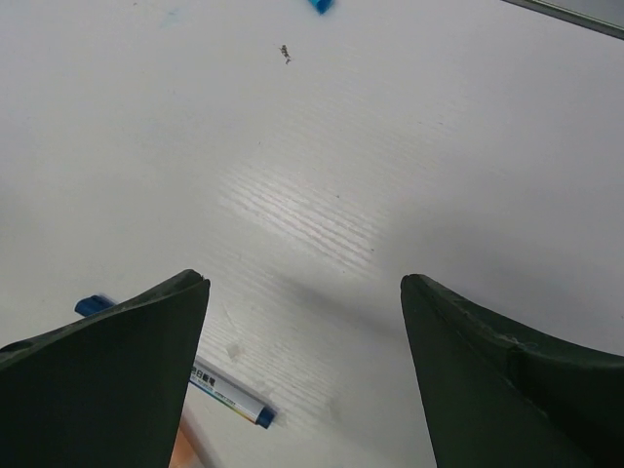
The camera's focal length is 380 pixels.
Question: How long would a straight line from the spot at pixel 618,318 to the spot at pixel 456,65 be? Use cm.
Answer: 15.3 centimeters

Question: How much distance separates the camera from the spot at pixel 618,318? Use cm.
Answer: 18.6 centimeters

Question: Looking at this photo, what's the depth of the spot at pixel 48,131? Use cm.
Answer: 26.1 centimeters

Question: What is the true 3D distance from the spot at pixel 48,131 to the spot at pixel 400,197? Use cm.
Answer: 24.1 centimeters

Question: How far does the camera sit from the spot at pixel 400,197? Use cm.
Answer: 21.1 centimeters

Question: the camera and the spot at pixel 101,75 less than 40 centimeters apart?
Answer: yes

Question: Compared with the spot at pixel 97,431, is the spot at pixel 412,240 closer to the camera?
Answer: no

